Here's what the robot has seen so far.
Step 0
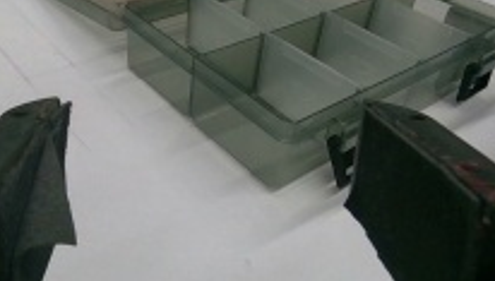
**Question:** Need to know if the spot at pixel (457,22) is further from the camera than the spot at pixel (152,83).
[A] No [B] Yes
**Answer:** [B] Yes

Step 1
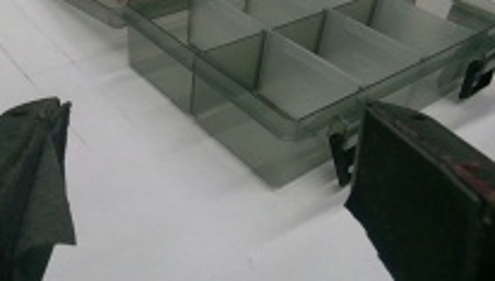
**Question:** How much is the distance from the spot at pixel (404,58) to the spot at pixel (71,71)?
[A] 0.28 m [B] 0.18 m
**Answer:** [B] 0.18 m

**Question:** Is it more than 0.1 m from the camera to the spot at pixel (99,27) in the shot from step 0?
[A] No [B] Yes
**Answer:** [B] Yes

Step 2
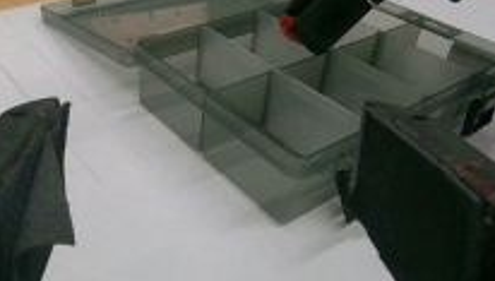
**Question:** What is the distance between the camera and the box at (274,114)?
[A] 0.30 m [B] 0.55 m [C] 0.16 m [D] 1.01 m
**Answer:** [A] 0.30 m

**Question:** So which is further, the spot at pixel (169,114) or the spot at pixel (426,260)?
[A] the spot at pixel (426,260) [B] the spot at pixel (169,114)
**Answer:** [B] the spot at pixel (169,114)

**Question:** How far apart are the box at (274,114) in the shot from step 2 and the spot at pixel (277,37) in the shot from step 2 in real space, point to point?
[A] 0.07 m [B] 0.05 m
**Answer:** [A] 0.07 m

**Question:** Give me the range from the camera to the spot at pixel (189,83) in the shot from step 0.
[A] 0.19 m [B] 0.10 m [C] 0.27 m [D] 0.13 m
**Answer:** [C] 0.27 m

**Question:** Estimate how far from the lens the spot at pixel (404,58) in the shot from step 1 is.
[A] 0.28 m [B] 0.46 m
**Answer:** [A] 0.28 m

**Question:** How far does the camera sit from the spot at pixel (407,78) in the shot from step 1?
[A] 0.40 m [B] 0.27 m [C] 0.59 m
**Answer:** [B] 0.27 m

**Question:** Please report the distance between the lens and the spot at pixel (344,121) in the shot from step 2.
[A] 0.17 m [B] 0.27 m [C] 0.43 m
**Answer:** [B] 0.27 m

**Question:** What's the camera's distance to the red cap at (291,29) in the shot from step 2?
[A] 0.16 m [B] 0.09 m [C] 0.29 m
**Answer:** [C] 0.29 m

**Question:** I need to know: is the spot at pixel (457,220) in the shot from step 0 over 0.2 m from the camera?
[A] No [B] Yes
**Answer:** [A] No

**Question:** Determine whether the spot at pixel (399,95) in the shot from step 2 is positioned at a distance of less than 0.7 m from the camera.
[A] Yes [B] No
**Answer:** [A] Yes

